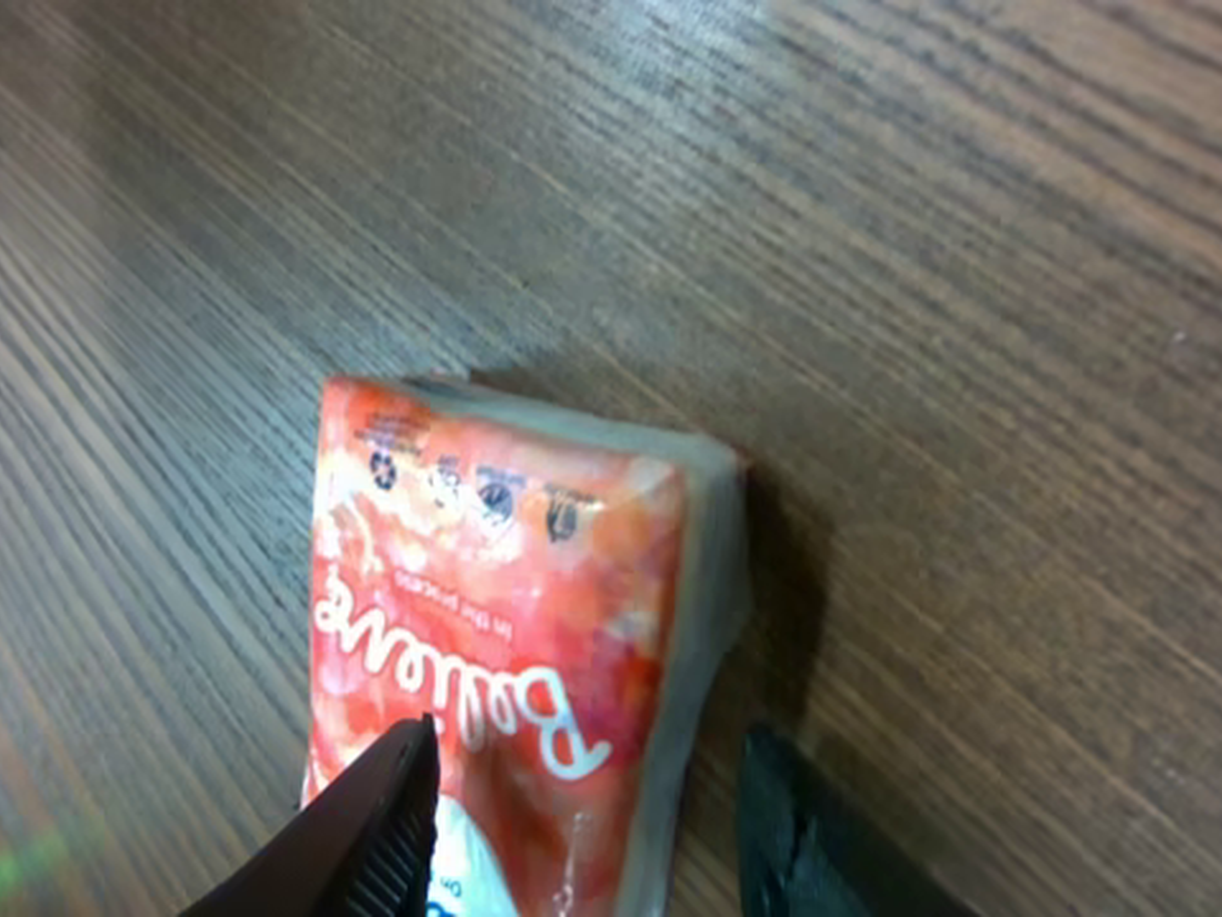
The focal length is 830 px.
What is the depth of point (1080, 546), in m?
0.09
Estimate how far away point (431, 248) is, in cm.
12.9
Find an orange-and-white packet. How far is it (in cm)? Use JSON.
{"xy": [528, 526], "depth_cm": 8.5}
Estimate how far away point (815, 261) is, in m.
0.10
